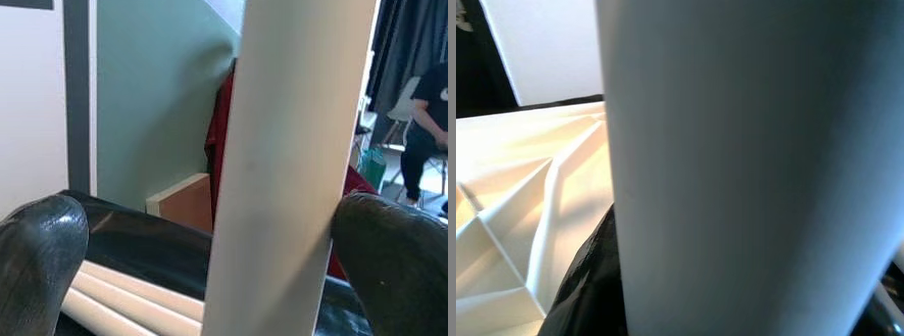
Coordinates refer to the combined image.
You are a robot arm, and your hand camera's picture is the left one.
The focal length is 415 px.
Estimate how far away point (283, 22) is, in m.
0.087
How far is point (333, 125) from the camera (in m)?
0.090
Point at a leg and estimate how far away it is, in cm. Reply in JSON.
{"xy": [282, 190], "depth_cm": 9.2}
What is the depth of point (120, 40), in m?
0.934
